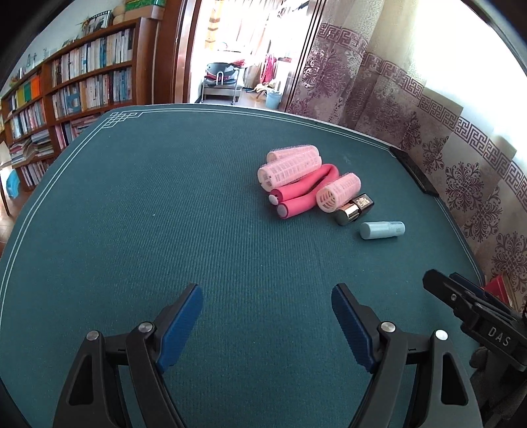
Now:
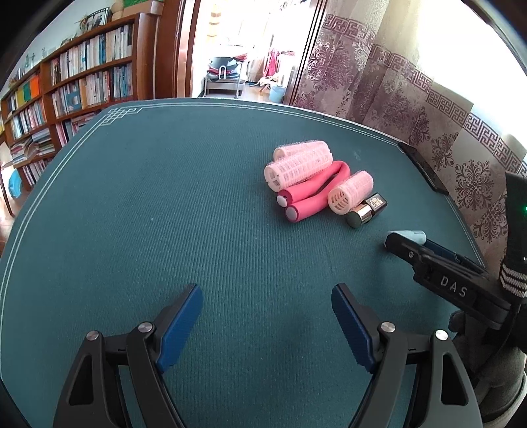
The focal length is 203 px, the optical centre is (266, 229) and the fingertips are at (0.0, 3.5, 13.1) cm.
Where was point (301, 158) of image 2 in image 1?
[291, 161]
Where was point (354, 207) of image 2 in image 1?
[341, 206]
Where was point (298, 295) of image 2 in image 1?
[289, 286]
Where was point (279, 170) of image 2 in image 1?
[271, 172]
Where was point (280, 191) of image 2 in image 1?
[272, 191]
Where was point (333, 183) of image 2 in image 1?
[322, 184]
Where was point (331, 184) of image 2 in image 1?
[320, 185]
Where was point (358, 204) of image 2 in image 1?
[345, 203]
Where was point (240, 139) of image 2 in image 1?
[235, 144]
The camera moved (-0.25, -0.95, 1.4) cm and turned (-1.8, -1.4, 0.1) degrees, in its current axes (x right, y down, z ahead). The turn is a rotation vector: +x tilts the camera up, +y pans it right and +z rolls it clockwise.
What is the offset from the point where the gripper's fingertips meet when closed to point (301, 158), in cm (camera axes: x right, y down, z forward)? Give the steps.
Same point in image 1: (291, 161)
Lens distortion: small
Corrected for the turn = (291, 161) rotated by (1.8, 1.4, -0.1) degrees = (296, 154)
Parallax in x = 296 - 301 = -5 px, too small to triangulate
Depth ≈ 18.5 cm
Right of the camera ≈ 3.3 cm
Down from the camera ≈ -6.9 cm
Offset = (right, down, depth) - fingertips = (3.3, -6.9, 18.5) - (0.0, 3.5, 13.1) = (3.3, -10.4, 5.4) cm
Between the fingers? no
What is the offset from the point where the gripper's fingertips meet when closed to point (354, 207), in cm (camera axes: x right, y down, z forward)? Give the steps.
Same point in image 1: (341, 206)
Lens distortion: small
Corrected for the turn = (341, 206) rotated by (1.8, 1.4, -0.1) degrees = (347, 199)
Parallax in y = 199 - 207 = -8 px, too small to triangulate
Depth ≈ 18.6 cm
Right of the camera ≈ 8.7 cm
Down from the camera ≈ -2.2 cm
Offset = (right, down, depth) - fingertips = (8.7, -2.2, 18.6) - (0.0, 3.5, 13.1) = (8.7, -5.7, 5.5) cm
Between the fingers? no
